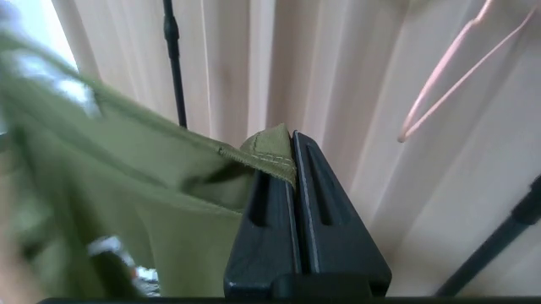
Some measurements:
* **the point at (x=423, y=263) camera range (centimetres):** 72
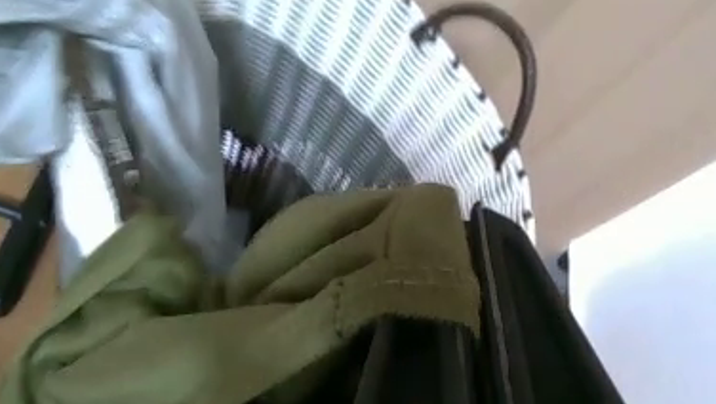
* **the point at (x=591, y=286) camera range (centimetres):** 101
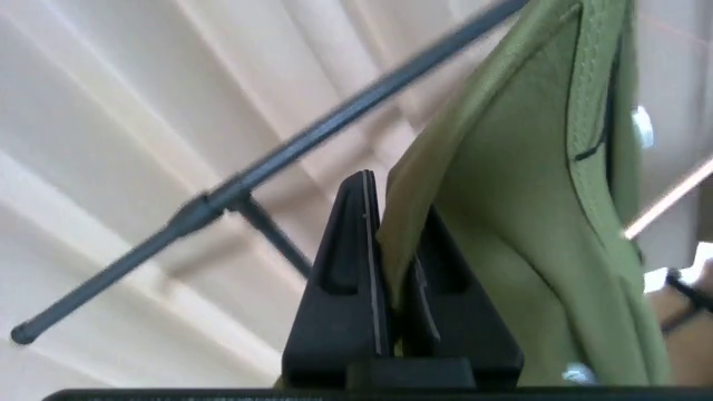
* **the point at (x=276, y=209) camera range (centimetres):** 60
